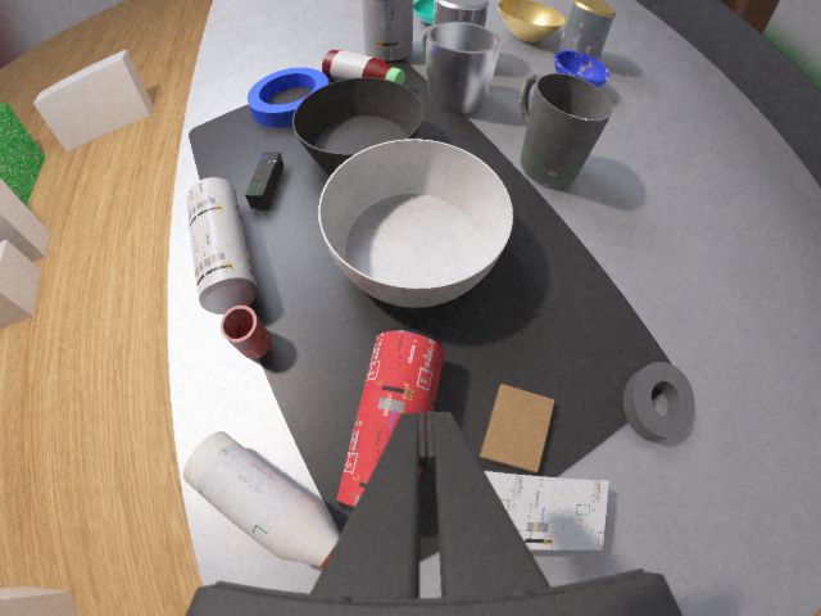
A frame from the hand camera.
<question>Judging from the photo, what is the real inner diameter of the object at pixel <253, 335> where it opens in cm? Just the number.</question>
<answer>2.6</answer>
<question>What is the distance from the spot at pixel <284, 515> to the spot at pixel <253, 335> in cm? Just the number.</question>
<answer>13.7</answer>
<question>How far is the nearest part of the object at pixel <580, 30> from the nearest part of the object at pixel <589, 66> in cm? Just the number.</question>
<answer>2.5</answer>
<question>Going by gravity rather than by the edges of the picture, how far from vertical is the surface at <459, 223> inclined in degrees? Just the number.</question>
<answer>90</answer>
